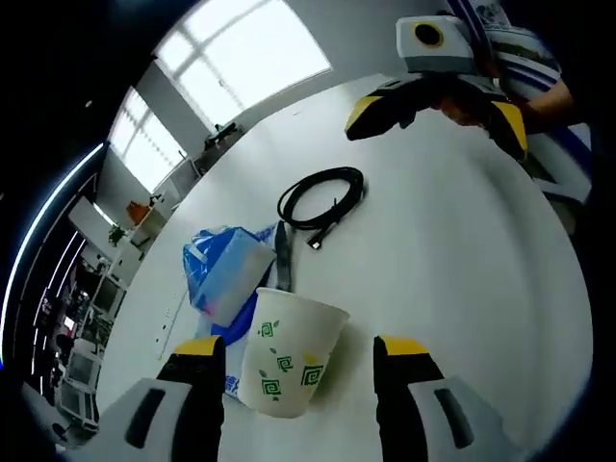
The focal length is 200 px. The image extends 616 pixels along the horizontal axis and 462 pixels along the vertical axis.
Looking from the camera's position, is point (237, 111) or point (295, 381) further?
point (237, 111)

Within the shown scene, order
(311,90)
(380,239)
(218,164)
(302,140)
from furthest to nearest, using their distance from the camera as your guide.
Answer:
(311,90), (218,164), (302,140), (380,239)

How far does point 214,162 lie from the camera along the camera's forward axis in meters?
2.17

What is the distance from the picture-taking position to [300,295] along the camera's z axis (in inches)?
8.17

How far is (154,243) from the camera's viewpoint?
76.0 cm

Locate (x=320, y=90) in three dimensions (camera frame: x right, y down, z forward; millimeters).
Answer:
(183, -1593, 1656)

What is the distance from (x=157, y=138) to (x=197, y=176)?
1502mm

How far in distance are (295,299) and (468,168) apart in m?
0.27

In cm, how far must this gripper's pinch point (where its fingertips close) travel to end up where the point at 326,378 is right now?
6.4

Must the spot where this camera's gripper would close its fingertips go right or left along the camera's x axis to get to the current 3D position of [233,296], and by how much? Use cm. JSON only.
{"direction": "left", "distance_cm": 6.7}

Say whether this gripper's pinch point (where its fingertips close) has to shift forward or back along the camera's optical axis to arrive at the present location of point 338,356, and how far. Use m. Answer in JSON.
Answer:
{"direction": "forward", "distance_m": 0.025}

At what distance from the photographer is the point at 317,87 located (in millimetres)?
1627

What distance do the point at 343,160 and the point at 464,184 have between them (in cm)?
21.8

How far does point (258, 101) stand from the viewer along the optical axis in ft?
6.21

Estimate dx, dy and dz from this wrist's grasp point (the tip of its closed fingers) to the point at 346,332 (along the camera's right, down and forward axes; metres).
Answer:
(0.039, 0.023, 0.035)

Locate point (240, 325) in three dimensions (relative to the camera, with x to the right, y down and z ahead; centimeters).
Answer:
(-6.5, 8.2, 19.2)

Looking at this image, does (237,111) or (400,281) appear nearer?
(400,281)

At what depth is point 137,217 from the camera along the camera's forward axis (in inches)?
95.91

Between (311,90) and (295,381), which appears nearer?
(295,381)

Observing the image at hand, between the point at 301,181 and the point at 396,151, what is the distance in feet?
0.55

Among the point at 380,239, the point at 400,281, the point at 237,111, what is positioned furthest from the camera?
the point at 237,111

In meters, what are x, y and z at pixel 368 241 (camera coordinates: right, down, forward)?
(0.068, -0.005, 0.208)

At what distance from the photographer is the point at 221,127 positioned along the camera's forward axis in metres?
1.90

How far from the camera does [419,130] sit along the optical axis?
29.5 centimetres

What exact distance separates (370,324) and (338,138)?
0.41 metres

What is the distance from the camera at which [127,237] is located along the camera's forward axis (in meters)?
2.43

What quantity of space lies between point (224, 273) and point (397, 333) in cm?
16.4
